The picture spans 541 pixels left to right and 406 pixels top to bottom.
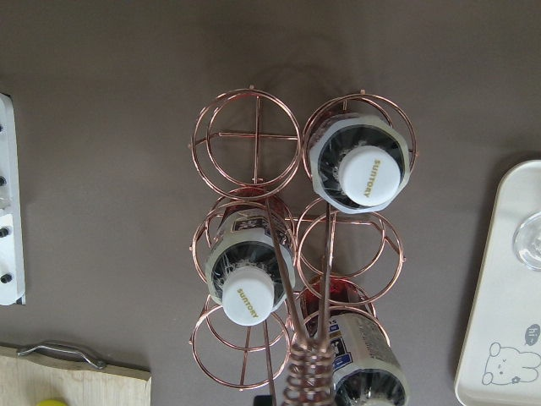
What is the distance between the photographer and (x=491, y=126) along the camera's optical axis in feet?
1.299

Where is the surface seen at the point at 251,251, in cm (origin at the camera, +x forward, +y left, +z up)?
(27.1, 1.3, -3.2)

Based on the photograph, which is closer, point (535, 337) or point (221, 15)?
point (221, 15)

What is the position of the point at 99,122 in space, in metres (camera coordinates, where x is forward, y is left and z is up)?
(0.428, 0.187, 0.090)

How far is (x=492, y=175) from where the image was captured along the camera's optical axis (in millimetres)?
409

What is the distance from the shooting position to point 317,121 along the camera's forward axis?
403mm

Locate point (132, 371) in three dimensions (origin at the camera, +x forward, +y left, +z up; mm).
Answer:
(509, 179, -216)

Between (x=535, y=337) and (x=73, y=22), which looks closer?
(x=73, y=22)

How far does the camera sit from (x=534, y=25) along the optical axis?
1.209 feet

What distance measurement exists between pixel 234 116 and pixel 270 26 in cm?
9.5

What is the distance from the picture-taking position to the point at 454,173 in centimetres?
41.2

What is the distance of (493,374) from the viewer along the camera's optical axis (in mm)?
469

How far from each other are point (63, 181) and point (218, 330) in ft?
0.830

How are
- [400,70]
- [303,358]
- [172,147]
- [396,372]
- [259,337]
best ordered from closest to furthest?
[303,358] < [396,372] < [400,70] < [172,147] < [259,337]

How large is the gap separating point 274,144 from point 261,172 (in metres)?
0.033

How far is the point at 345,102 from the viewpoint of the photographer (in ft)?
1.298

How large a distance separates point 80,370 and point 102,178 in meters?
0.254

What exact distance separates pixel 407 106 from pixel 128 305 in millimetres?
396

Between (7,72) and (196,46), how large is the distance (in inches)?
8.31

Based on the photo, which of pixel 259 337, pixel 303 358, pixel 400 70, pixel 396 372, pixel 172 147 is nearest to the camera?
pixel 303 358

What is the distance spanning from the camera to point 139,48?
0.404m

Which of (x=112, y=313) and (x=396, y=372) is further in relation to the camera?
(x=112, y=313)

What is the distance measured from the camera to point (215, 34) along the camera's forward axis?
39.4 centimetres
